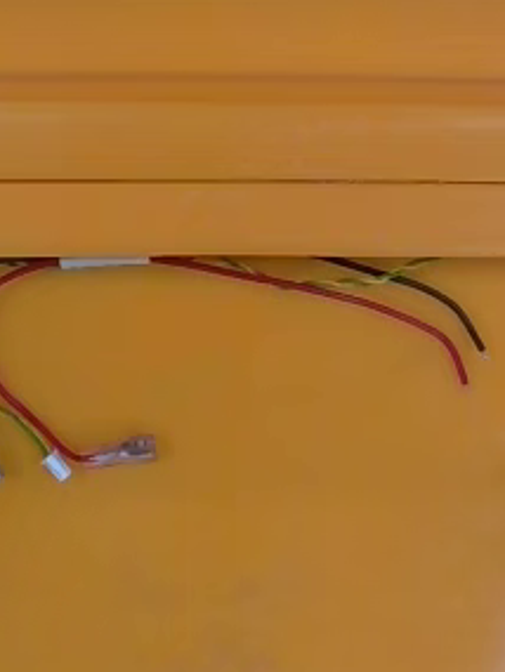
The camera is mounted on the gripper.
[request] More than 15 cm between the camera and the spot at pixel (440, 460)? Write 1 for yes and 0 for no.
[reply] 1
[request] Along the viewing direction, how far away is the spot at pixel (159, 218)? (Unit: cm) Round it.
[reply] Approx. 19 cm.
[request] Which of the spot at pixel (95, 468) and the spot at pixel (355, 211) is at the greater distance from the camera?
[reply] The spot at pixel (95, 468).
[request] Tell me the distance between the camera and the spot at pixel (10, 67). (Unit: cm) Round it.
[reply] Approx. 24 cm.
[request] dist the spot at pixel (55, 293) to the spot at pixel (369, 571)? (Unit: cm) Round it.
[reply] Approx. 13 cm.
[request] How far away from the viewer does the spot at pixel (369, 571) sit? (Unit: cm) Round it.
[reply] Approx. 29 cm.
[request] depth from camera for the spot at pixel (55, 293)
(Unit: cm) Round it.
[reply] Approx. 26 cm.
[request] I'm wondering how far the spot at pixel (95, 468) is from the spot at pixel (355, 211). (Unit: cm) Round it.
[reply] Approx. 12 cm.
